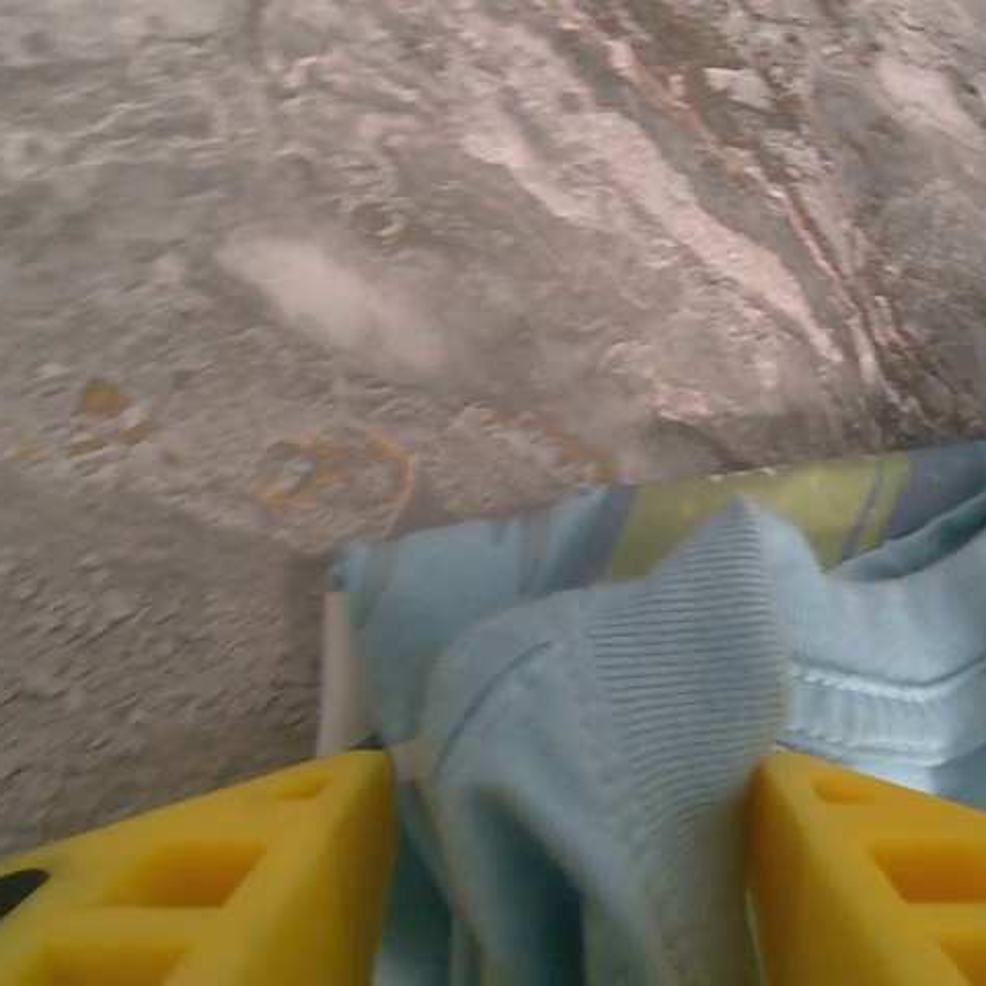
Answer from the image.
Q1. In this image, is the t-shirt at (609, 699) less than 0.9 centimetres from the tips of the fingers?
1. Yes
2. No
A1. 2. No

